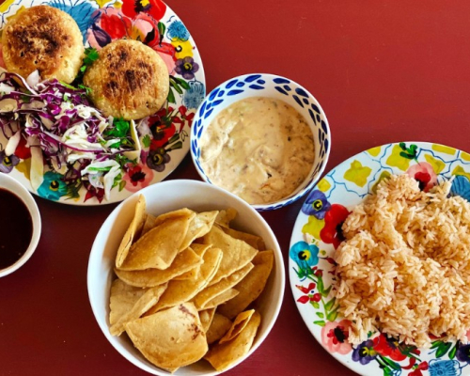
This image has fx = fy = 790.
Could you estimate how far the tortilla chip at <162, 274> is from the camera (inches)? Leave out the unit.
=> 24.5
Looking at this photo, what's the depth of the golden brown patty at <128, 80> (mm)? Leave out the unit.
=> 719
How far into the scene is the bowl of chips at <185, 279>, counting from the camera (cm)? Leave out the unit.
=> 62.1
